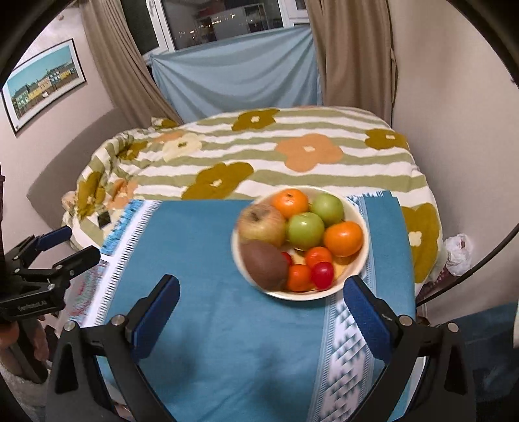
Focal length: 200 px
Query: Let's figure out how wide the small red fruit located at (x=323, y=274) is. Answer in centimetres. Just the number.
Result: 2.9
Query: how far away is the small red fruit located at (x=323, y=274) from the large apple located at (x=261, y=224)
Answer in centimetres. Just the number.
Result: 10.3
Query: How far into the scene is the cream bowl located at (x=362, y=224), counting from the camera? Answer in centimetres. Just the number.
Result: 27.1
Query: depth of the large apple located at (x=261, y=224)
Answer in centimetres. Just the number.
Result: 26.4
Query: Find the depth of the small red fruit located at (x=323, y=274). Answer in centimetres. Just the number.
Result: 22.4
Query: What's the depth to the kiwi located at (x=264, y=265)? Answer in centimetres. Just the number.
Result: 23.0
